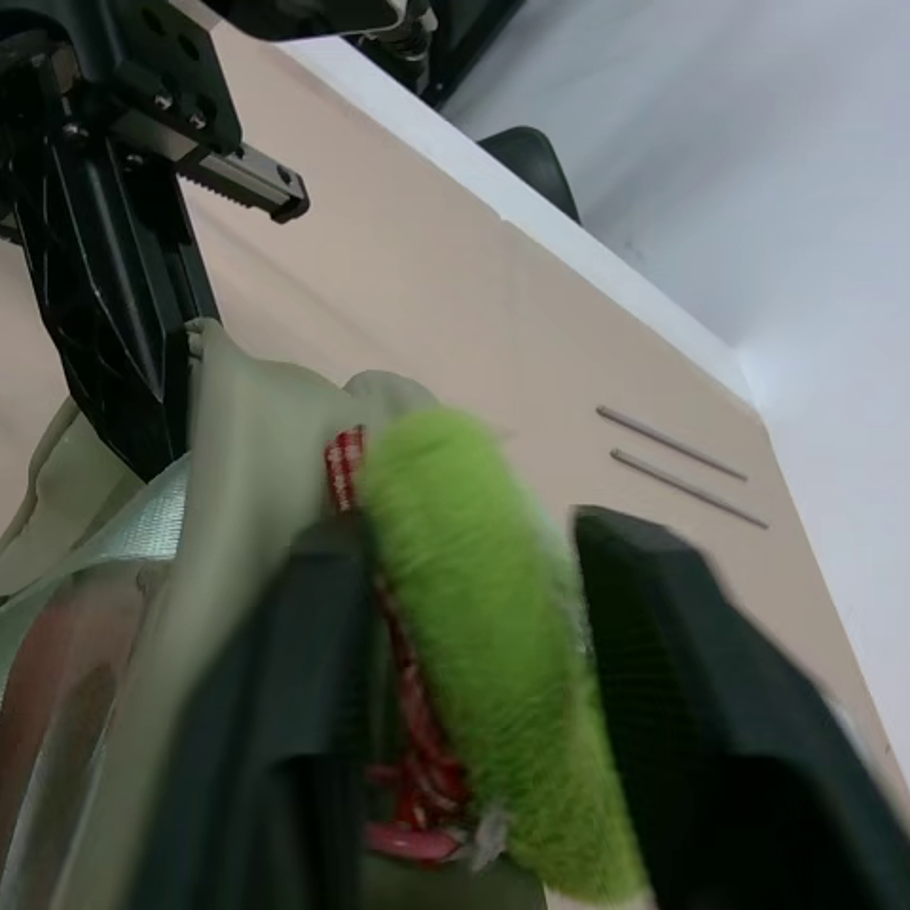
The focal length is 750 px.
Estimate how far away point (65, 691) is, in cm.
10.4
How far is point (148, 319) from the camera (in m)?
0.137
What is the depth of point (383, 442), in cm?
10.4
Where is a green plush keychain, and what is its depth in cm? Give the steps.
Pixel: (484, 586)
Edges: (432, 689), (577, 634)
Apparent size = √((577 − 432)² + (689 − 634)²) = 155 px
Actual size ≈ 1.9 cm
Depth = focal length × actual size / apparent size = 750 × 1.9 / 155 = 9.2 cm
